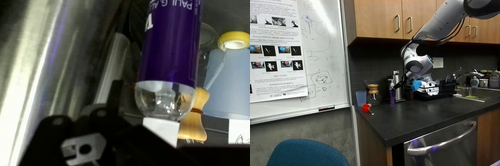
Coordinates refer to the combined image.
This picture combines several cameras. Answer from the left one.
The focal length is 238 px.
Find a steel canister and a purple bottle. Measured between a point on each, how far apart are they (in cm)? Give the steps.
Steel canister: at (35, 53), depth ≈ 20.3 cm
Purple bottle: at (171, 20), depth ≈ 18.2 cm
Offset across the image ≈ 11.7 cm
Depth offset = 20.3 − 18.2 = 2.1 cm
Straight-line distance = √(offset across the image² + depth offset²) = √(11.7² + 2.1²) = 11.9 cm
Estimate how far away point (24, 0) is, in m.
0.209
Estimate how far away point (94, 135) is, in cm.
11.0
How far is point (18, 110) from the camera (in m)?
0.195
